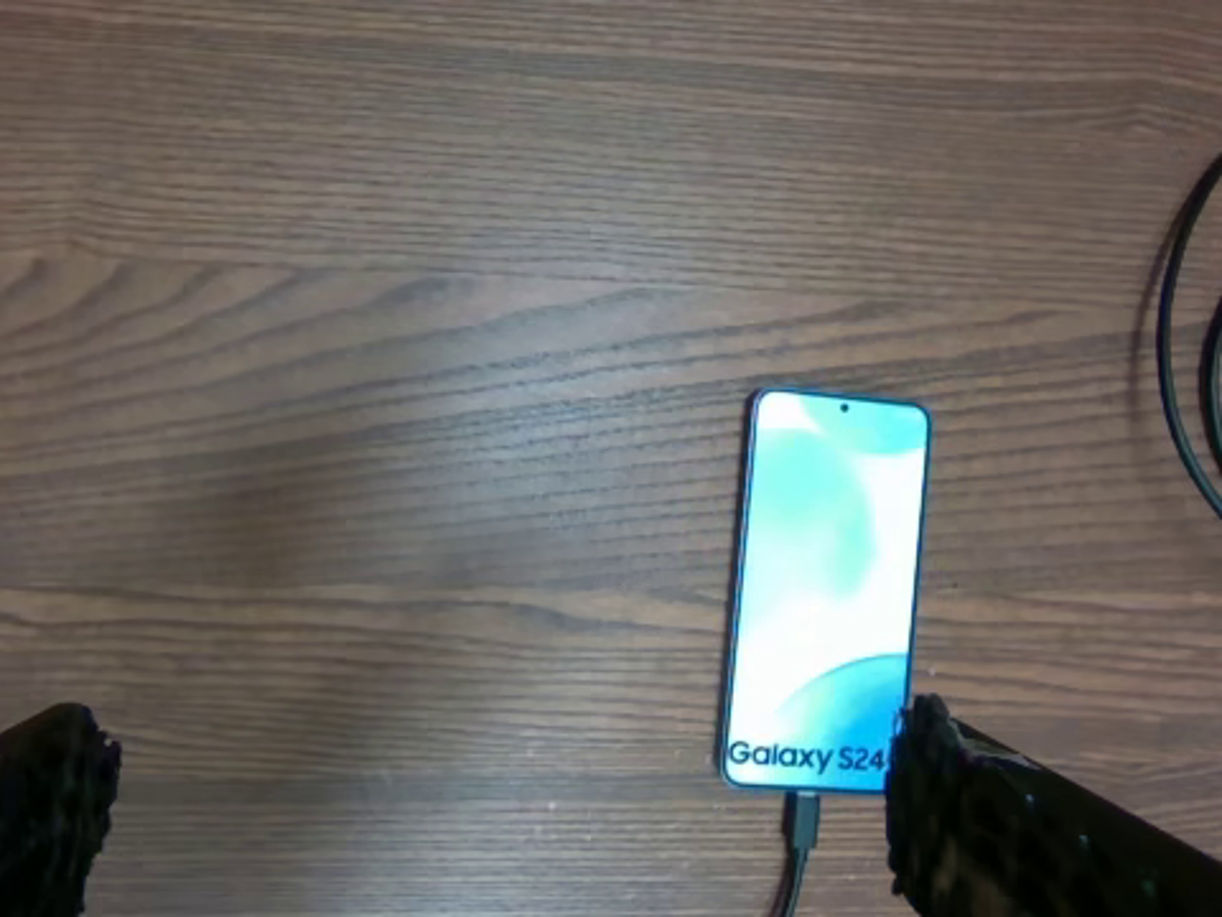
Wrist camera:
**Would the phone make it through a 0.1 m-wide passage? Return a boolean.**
true

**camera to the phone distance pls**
0.33 m

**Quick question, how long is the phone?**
0.16 m

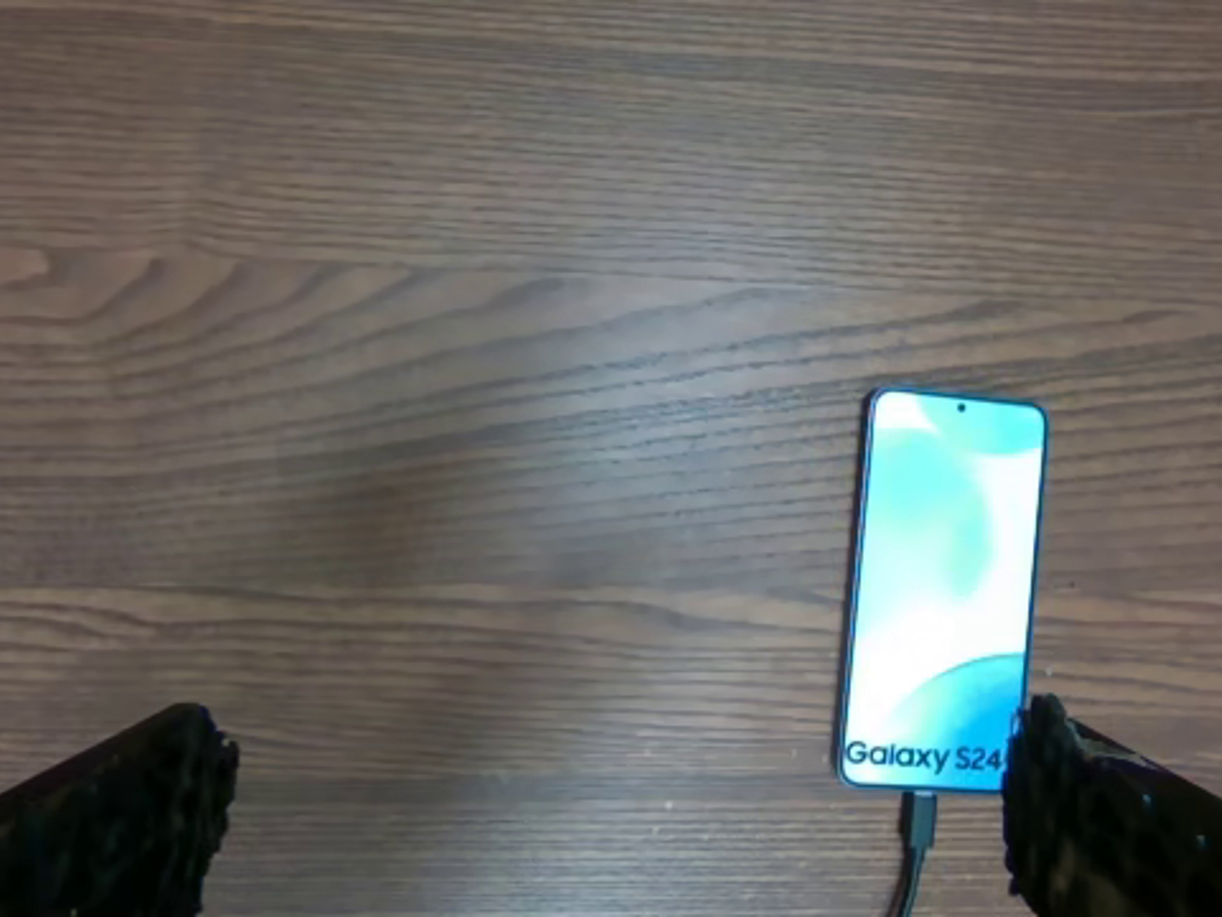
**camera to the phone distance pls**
0.33 m

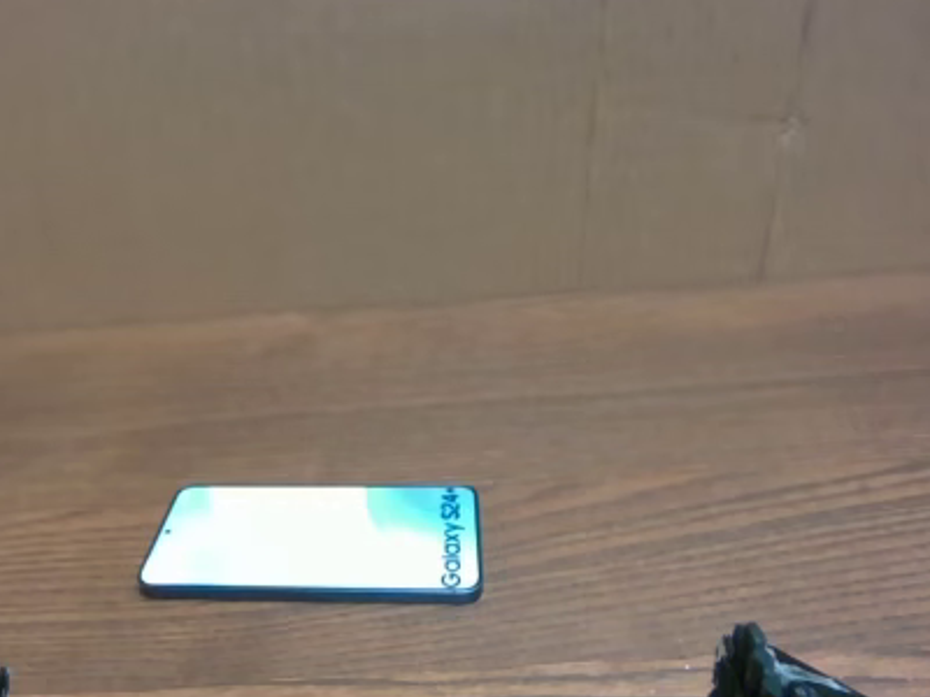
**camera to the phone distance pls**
0.37 m

